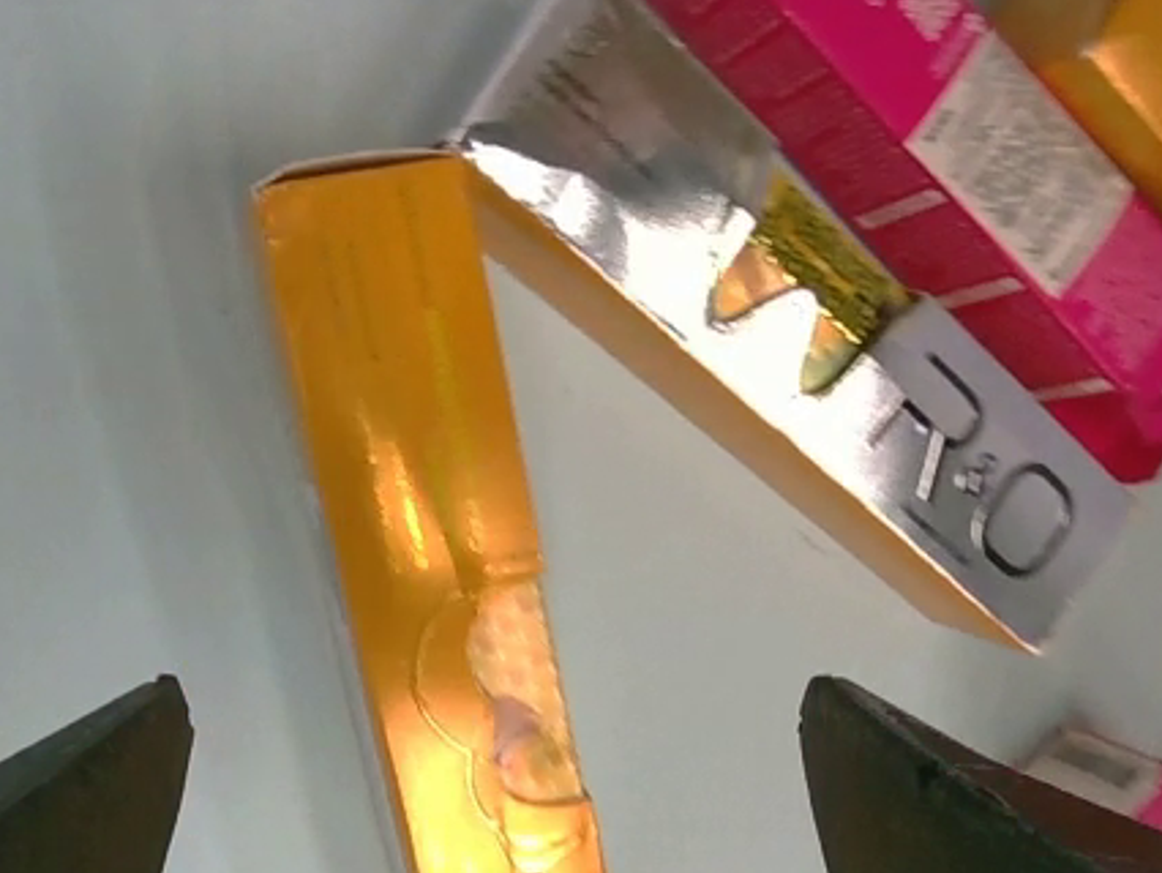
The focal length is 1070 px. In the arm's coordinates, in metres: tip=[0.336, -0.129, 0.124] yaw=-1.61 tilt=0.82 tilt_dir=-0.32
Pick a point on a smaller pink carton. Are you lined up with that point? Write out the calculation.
Smaller pink carton: pixel (1078, 762)
Going straight down, the gripper lands at: (403, 642)
Gap right in the image ≈ 0.201 m
Gap up in the image ≈ -0.050 m
Image right, in the arm's axes = (cos(yaw), sin(yaw)) = (cos(-1.61), sin(-1.61)) = (-0.039, -0.999)
Image up, in the arm's axes = (-sin(yaw), cos(yaw)) = (0.999, -0.039)
Move = gap right × image right + gap up × image up = 0.201 × (-0.039, -0.999) + (-0.050) × (0.999, -0.039) = (-0.058, -0.199) m
Goal = tip + move = (0.336, -0.129) + (-0.058, -0.199) = (0.278, -0.328) m
Distance to move = √((-0.058)² + (-0.199)²) = 0.207 m
Lined up (within 0.02 m)? 0.207 ≥ 0.02, so no
